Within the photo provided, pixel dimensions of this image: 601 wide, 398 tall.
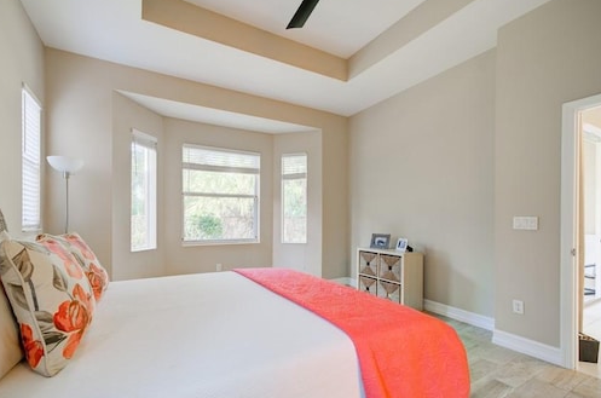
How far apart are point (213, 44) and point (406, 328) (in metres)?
2.82

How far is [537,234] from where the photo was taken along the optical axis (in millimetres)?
2443

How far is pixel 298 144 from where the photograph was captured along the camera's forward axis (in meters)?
4.59

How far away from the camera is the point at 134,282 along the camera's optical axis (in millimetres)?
1867

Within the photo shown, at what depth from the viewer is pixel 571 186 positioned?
2.29 metres

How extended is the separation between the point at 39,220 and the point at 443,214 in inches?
165

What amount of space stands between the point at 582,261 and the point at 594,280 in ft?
8.50

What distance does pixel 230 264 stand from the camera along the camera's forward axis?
13.9 ft

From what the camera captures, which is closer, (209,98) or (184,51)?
(184,51)

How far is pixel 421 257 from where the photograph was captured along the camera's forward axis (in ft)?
11.5

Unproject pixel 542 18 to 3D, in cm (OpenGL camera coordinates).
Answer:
(187, 140, -252)

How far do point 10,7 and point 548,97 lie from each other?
4.07 m

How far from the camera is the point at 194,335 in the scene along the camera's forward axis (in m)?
1.08

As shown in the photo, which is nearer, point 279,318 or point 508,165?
point 279,318

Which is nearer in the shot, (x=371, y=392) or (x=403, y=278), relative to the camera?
(x=371, y=392)

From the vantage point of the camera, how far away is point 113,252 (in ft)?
9.04

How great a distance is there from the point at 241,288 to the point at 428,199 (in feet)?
8.79

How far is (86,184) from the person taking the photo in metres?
2.64

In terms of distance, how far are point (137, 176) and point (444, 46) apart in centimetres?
365

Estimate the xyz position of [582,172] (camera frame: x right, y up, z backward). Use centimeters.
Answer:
(219, 19, -247)

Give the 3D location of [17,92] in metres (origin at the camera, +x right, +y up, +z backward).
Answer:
(-2.15, 0.80, -1.96)

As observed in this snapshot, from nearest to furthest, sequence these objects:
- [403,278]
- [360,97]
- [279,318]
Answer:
[279,318], [403,278], [360,97]

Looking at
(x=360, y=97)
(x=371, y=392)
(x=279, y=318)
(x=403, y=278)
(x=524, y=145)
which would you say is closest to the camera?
(x=371, y=392)
